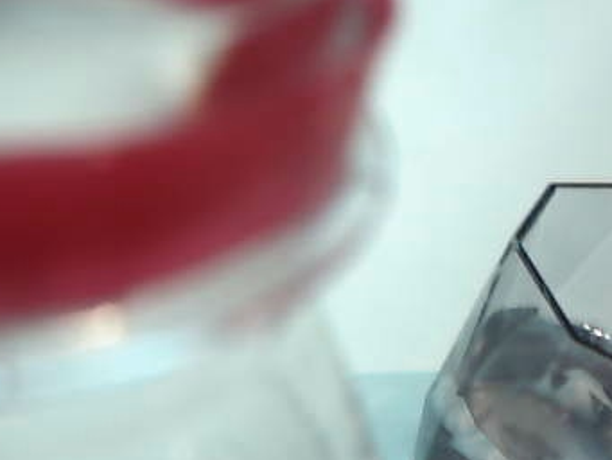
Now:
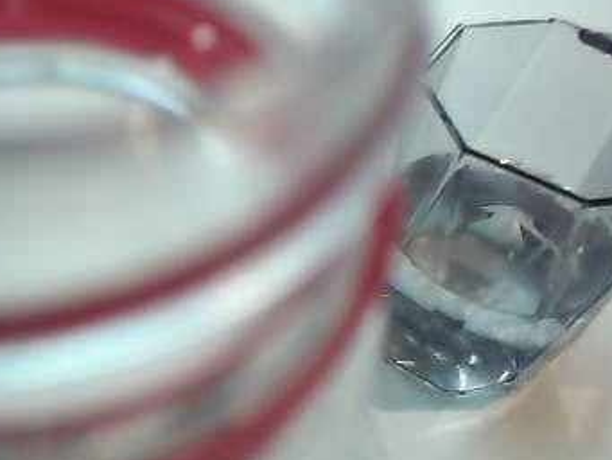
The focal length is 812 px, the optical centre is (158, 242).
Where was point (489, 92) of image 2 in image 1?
[571, 251]
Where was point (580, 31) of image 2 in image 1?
out of view
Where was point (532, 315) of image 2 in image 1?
out of view
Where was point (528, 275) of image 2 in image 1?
out of view
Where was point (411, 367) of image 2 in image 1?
out of view
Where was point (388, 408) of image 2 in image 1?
out of view
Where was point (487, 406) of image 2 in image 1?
out of view
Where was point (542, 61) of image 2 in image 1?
out of view
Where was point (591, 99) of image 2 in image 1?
out of view
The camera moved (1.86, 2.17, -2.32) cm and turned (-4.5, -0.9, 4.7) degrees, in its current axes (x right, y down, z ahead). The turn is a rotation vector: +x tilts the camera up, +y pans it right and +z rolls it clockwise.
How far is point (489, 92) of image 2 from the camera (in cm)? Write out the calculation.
Match in image 1: (571, 251)
Lens distortion: small
Corrected for the turn = (571, 251) rotated by (4.5, 0.9, -4.7) degrees = (586, 152)
Disparity in x = 586 − 489 = 97 px
Pixels from centre = 586 − 158 = 428 px
Depth = (focal length × move right − pixels from centre × move ahead) / disparity = (812 × 1.86 − 428 × (-2.32)) / 97 = (1510.32 − (-992.96)) / 97 = 2503.28 / 97 = 25.8 cm
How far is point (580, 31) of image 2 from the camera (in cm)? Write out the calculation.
Match in image 1: out of view, so can't triangulate
Depth by eye ≈ 24.4 cm
